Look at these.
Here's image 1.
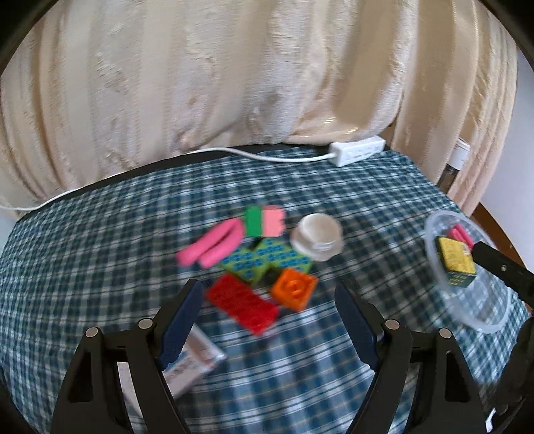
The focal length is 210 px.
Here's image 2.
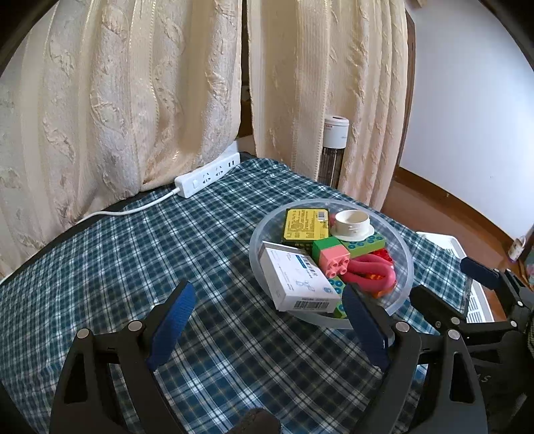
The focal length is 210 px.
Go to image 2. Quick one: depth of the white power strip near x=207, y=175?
0.438 m
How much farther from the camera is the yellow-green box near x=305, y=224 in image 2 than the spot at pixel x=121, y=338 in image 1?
0.219 m
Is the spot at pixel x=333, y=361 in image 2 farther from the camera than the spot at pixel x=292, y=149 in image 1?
No
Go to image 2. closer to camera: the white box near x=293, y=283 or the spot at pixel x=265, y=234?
The white box near x=293, y=283
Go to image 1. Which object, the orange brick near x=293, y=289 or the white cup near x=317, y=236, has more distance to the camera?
The white cup
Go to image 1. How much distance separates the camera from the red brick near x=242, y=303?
0.174 m
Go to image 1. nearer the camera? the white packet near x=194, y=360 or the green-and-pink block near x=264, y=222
The white packet
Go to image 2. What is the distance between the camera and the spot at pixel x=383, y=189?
1.325 m
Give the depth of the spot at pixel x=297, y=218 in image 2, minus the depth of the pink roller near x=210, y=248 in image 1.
0.081 m
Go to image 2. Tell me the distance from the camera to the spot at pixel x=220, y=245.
0.303 m
